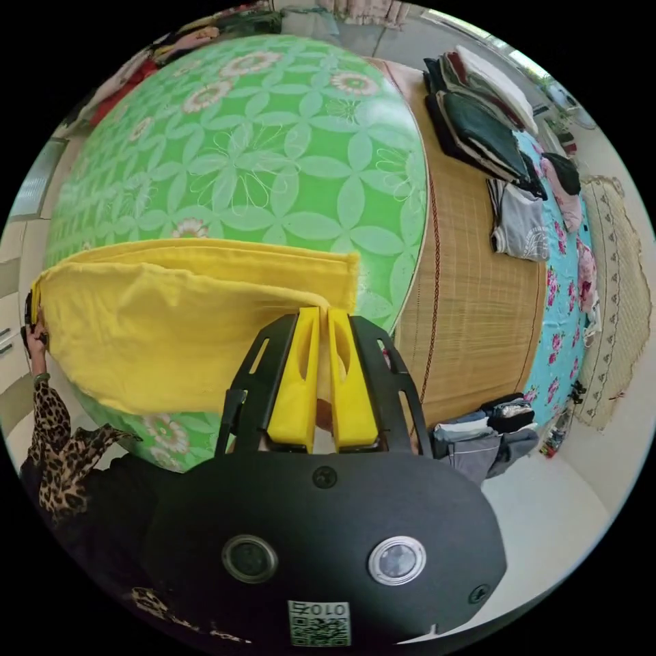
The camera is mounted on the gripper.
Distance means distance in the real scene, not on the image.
need distance the point at <480, 272> to the point at <459, 263>
Around 12.7 cm.
I'm wondering how far the point at <456, 300> is from the point at <458, 408>.
54.2 cm
Give me the range from the camera to the point at <458, 408>.
It's 78.0 cm away.
How far from the camera would you say the point at <474, 326> is?
67.8 cm from the camera.
Can you tell how far the point at <271, 235> is from the camera?
Looks like 21.2 cm.
I'd like the distance from the camera to the point at <459, 263>.
About 60.9 cm.
How far away does the point at <480, 272> sit from the point where this was shot?
Somewhere near 62.0 cm.
